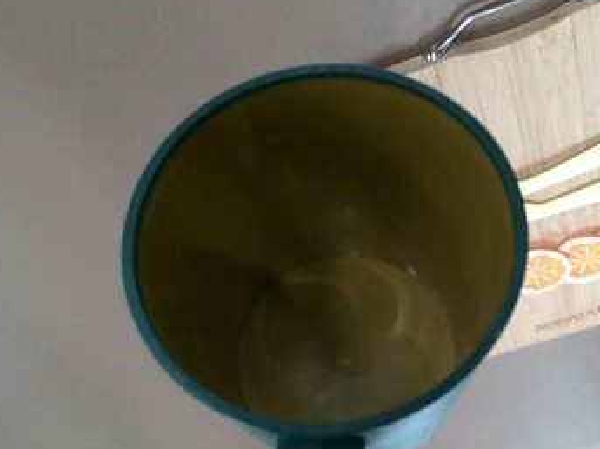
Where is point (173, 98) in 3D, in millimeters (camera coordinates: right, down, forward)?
(-83, -82, 468)

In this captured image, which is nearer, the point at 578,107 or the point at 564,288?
the point at 578,107

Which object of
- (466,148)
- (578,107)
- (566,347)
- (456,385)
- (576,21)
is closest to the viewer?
(456,385)

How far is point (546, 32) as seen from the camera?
0.42m

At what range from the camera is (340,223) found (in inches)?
7.42

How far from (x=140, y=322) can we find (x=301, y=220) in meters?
0.07

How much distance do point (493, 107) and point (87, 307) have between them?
37.6cm

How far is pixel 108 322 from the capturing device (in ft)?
2.01

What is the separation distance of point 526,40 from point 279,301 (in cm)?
30.5

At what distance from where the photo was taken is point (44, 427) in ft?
2.35

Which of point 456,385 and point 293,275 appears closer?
point 456,385

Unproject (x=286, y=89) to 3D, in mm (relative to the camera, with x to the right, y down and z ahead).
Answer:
(-3, -28, 146)

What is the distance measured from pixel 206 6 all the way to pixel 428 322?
0.30m

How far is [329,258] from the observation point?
20.3cm

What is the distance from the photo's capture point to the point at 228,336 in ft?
0.61

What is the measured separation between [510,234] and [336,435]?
54 mm

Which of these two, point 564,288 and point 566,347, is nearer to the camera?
point 564,288

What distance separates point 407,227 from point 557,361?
1.873 ft

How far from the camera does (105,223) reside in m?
0.54

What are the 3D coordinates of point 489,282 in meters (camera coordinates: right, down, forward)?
(0.043, 0.013, 0.150)

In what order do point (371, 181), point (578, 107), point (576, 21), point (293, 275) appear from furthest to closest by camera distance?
1. point (578, 107)
2. point (576, 21)
3. point (293, 275)
4. point (371, 181)

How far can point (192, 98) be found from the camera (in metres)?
0.47

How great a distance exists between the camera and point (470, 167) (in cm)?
14.7
